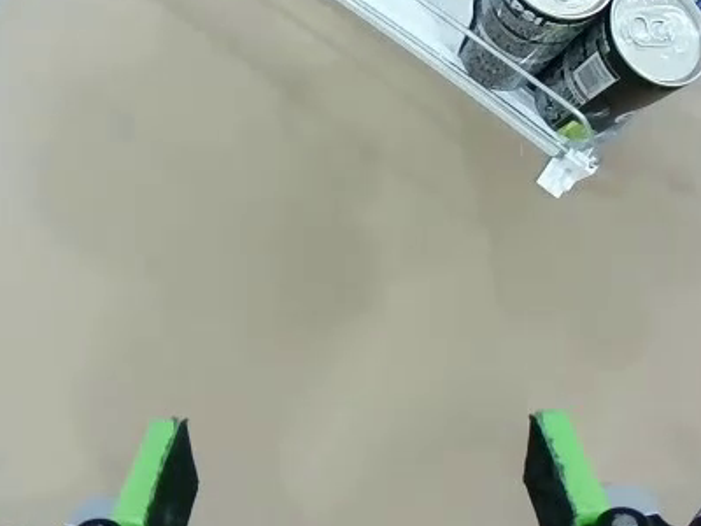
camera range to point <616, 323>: 36.5 centimeters.
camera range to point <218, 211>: 35.7 centimeters.
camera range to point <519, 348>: 36.2 centimeters.
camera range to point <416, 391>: 36.0 centimeters.
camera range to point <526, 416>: 36.1 centimeters.
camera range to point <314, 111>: 36.1 centimeters.
